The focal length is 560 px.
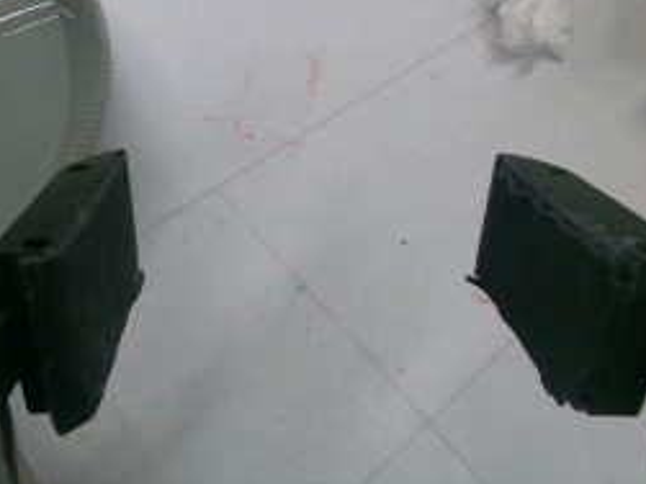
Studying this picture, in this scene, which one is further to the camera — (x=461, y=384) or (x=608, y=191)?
(x=608, y=191)

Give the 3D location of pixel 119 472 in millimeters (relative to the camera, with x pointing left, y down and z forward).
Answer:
(50, 56, 132)

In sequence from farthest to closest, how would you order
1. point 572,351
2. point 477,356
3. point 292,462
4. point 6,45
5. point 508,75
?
point 508,75 > point 6,45 > point 477,356 > point 292,462 > point 572,351

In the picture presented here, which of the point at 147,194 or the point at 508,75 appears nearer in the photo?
the point at 147,194

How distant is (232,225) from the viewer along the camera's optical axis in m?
0.171

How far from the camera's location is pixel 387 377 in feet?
0.505

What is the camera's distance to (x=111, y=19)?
0.207 metres

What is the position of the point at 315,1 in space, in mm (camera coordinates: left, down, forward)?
(4, -97, 226)

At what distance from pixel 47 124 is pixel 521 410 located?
169mm

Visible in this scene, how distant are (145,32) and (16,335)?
163 mm

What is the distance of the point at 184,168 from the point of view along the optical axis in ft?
0.584

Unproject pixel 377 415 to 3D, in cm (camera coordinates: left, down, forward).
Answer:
(-1.4, 4.6, 14.8)

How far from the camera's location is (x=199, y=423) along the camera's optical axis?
0.460 ft

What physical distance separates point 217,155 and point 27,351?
11.6 centimetres

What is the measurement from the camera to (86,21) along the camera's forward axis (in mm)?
187

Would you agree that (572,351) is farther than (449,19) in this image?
No

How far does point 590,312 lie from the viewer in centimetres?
8.3

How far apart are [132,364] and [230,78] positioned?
0.109 meters

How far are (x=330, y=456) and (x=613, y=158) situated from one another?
0.144 m

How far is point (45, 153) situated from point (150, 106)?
0.038 metres

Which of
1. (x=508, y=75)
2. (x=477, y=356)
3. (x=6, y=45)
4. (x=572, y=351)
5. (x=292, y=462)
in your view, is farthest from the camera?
(x=508, y=75)

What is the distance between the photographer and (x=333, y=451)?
5.59 inches

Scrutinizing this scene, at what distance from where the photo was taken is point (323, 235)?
0.568 ft
